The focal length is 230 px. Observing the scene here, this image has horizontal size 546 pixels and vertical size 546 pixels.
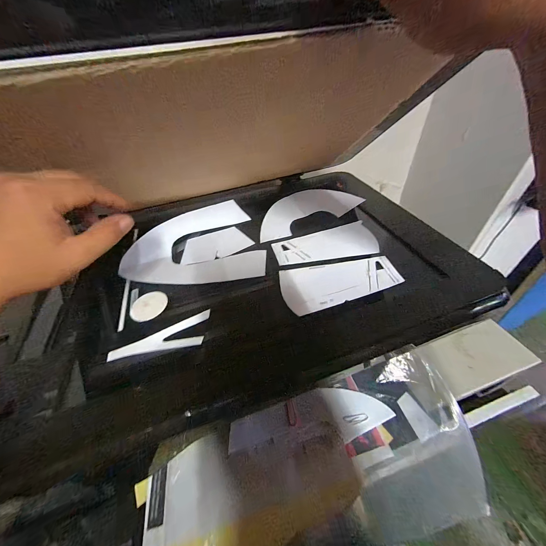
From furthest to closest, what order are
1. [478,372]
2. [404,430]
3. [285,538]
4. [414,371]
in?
[478,372] → [414,371] → [404,430] → [285,538]

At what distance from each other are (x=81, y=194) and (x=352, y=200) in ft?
1.161

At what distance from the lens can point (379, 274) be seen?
300mm

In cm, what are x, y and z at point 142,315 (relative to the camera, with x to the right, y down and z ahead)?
(-15.8, 5.1, 28.0)

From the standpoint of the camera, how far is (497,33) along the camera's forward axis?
0.118 metres

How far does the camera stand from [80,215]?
0.210 meters

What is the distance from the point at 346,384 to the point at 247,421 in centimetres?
15.2

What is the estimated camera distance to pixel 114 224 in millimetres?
196

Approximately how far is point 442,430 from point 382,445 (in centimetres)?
8.3

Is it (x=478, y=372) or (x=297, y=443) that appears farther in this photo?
(x=478, y=372)

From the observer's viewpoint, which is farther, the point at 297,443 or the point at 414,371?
the point at 414,371

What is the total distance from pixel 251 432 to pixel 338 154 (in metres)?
0.443

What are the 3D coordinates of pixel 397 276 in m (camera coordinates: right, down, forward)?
(0.157, 0.004, 0.293)

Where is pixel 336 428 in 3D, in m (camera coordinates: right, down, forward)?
(0.082, 0.201, 0.300)

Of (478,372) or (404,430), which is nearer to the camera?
(404,430)

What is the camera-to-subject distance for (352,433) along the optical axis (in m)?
0.294

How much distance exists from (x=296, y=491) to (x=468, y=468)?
0.222 m

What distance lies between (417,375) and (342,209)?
275 millimetres

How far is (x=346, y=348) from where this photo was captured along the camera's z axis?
0.298 m

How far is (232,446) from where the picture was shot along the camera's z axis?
0.290 m

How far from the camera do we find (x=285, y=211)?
413 millimetres

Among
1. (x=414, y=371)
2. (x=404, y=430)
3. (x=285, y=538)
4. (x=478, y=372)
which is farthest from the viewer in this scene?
(x=478, y=372)

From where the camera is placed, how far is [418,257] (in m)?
0.313
